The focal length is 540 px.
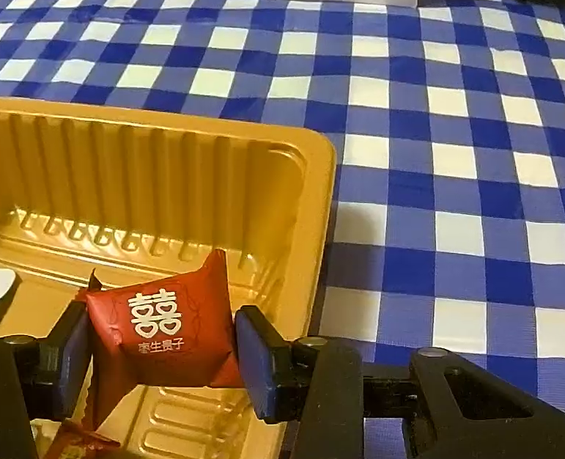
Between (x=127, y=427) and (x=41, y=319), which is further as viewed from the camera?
(x=41, y=319)

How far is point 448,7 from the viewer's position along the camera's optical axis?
1.405 feet

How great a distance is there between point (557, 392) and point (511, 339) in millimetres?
36

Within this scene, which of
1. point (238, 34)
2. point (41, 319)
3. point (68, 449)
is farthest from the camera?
point (238, 34)

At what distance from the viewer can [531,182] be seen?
314 mm

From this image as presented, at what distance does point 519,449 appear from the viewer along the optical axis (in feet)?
0.21

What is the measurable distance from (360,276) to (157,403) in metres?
0.12

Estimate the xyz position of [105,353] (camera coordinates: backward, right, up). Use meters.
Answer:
(-0.129, -0.043, -0.031)

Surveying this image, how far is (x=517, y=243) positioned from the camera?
28.7 cm

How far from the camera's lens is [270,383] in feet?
0.33

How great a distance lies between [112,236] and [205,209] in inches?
2.31

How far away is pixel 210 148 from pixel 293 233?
2.61 inches

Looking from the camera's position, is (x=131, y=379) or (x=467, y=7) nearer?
(x=131, y=379)

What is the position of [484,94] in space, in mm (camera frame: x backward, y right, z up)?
(-363, 147, 90)

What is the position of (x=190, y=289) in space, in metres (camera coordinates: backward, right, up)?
(-0.143, -0.024, -0.016)

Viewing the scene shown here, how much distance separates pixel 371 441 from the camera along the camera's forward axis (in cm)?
21.5

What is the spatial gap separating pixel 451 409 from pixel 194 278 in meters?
0.09

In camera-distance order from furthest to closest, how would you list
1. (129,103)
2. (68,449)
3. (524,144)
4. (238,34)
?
(238,34) → (129,103) → (524,144) → (68,449)

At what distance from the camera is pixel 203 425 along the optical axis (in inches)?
9.09

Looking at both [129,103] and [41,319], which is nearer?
[41,319]

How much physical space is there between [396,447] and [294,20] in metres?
0.33

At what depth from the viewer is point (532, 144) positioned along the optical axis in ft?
1.09

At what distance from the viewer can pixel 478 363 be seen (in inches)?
9.67
